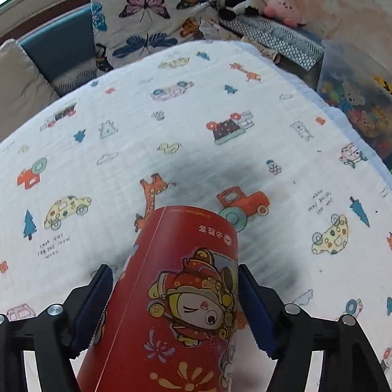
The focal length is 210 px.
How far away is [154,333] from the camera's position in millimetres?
64

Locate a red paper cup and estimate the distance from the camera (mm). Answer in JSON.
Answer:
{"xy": [172, 320], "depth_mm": 69}

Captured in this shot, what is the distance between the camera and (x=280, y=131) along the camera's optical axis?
20.1 cm

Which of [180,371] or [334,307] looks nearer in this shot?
[180,371]

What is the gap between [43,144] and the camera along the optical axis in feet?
0.664

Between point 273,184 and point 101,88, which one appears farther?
point 101,88

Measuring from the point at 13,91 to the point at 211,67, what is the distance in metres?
0.779

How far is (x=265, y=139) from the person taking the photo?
195 millimetres

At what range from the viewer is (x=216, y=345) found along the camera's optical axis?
0.228 feet

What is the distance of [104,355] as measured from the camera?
2.25 inches

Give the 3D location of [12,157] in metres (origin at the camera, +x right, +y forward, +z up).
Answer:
(-0.232, 0.199, 0.057)

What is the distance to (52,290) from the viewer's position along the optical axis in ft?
0.426

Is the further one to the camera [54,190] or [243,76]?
[243,76]

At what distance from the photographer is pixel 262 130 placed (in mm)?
201

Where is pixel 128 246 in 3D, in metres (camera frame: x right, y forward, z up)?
(-0.049, 0.148, -0.037)

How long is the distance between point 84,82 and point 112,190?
0.888 m

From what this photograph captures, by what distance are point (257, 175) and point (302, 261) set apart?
79 millimetres

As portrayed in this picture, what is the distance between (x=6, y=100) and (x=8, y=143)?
602 mm
